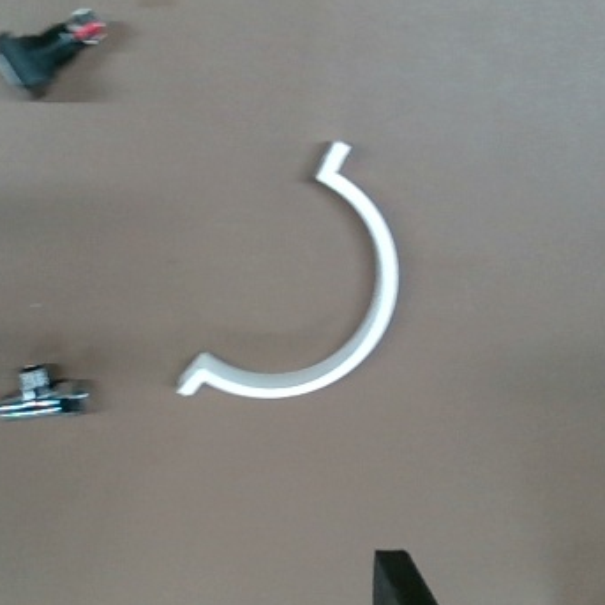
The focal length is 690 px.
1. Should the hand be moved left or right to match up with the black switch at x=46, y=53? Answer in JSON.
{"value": "left"}
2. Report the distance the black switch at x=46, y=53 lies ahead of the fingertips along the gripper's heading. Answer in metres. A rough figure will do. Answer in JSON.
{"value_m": 0.25}
